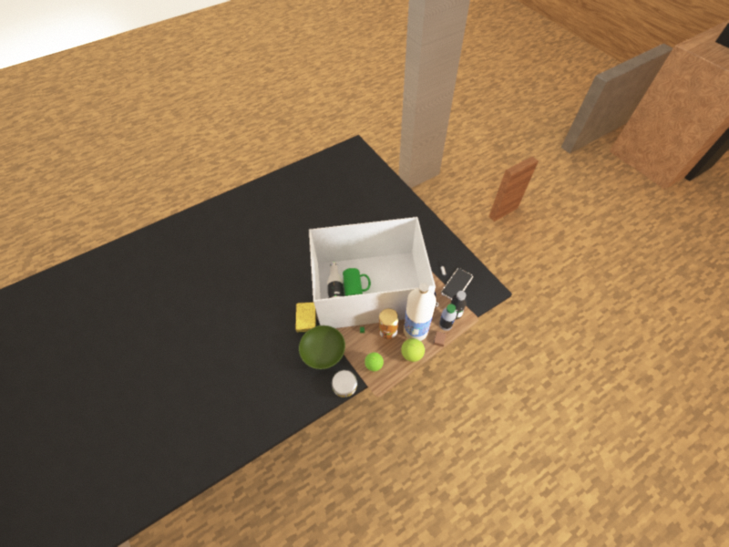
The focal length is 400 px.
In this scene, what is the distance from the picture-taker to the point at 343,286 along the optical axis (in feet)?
5.12

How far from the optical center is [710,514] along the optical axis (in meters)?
1.73

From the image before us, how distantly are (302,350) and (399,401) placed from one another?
0.84m

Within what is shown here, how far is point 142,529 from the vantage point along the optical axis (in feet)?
3.79

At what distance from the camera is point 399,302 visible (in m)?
1.36

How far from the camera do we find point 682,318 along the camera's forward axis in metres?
2.23

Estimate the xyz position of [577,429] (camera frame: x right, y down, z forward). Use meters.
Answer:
(1.035, 0.760, 1.927)

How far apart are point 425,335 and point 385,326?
0.16 metres

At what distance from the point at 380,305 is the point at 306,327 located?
0.29m

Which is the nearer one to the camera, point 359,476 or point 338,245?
point 338,245

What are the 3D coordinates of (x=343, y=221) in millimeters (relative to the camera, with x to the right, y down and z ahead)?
(-90, -227, 1745)

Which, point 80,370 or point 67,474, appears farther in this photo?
point 80,370

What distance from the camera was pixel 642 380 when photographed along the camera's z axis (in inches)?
80.55

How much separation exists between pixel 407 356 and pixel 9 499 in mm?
1293

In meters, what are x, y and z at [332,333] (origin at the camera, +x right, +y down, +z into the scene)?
(-0.117, 0.216, 1.437)

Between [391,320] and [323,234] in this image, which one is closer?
[391,320]

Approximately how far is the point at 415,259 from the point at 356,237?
25.9 centimetres

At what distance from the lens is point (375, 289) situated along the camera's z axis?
155.0cm

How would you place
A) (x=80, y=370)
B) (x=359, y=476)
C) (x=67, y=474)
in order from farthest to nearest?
1. (x=359, y=476)
2. (x=80, y=370)
3. (x=67, y=474)

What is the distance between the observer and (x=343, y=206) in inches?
70.62

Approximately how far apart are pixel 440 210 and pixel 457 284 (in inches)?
49.72

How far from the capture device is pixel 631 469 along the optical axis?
183.0cm

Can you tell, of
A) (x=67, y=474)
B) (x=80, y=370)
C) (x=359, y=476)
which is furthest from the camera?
(x=359, y=476)
